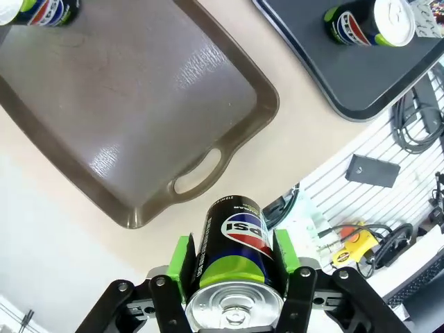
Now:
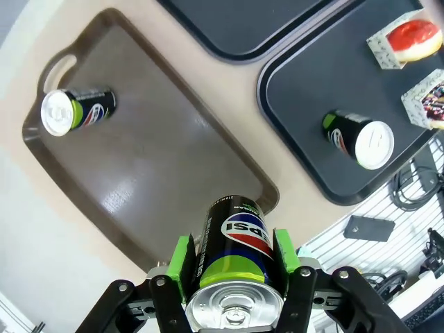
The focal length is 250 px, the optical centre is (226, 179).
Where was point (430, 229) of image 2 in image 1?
[438, 174]
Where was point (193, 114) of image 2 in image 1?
[169, 8]
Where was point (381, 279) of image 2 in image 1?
[386, 232]
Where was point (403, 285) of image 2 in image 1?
[408, 241]
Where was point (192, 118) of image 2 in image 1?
[168, 13]
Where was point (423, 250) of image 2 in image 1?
[429, 200]
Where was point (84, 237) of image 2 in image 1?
[43, 185]
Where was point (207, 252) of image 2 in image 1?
on the gripper
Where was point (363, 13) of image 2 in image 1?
out of view
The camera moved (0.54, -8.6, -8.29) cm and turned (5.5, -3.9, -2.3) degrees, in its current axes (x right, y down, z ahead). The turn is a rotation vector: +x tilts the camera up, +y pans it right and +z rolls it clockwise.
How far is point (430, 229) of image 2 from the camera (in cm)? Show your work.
In image 1: (438, 174)
Lens distortion: too large to triangulate
Estimated depth ≈ 50.9 cm
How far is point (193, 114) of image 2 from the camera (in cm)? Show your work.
In image 1: (169, 8)
Lens distortion: too large to triangulate
Estimated depth ≈ 34.5 cm
